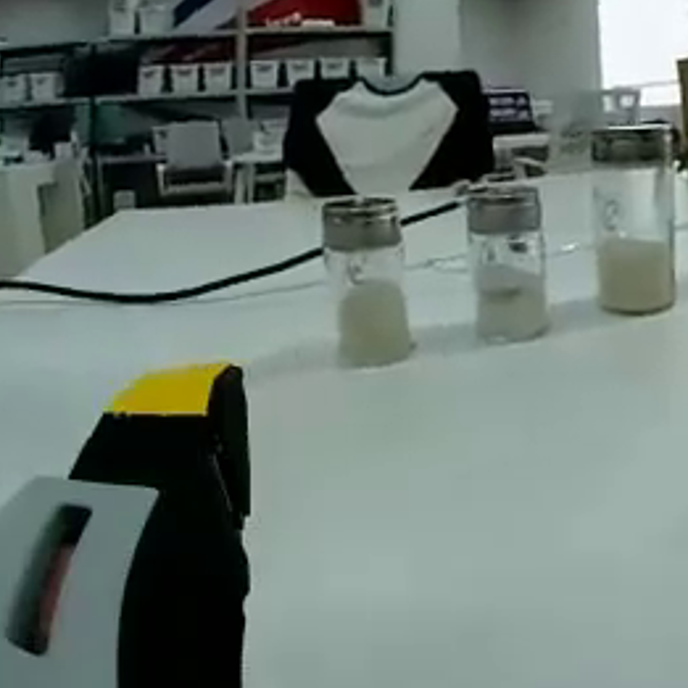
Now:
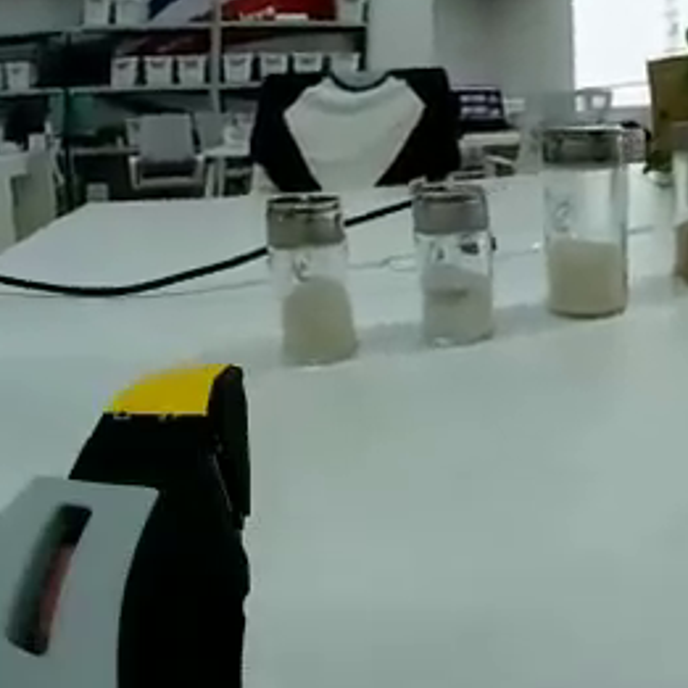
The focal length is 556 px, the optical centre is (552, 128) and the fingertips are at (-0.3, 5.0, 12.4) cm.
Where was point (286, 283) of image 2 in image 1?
[341, 286]
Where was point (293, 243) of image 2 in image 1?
[350, 246]
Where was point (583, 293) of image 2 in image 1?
[633, 290]
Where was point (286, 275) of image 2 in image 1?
[341, 278]
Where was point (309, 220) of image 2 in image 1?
[367, 223]
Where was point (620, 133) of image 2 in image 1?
[665, 131]
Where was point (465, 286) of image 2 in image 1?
[517, 285]
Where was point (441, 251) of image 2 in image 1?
[492, 251]
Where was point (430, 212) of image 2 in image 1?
[484, 213]
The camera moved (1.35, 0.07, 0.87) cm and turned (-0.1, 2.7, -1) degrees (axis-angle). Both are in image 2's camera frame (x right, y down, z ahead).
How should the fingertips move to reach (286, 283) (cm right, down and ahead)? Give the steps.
Match in image 1: (341, 286)
Lens distortion: too large to triangulate
Depth by eye ≈ 26.2 cm
Right of the camera ≈ -14.1 cm
Down from the camera ≈ 8.2 cm
From the fingertips = (right, down, depth) − fingertips = (-14.1, 8.2, 26.2) − (-0.3, 5.0, 12.4) = (-13.8, 3.2, 13.8) cm
Between the fingers? no
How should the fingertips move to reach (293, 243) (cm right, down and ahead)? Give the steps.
Match in image 1: (350, 246)
Lens distortion: too large to triangulate
Depth by eye ≈ 26.0 cm
Right of the camera ≈ -13.3 cm
Down from the camera ≈ 6.0 cm
From the fingertips = (right, down, depth) − fingertips = (-13.3, 6.0, 26.0) − (-0.3, 5.0, 12.4) = (-13.0, 1.0, 13.6) cm
Between the fingers? no
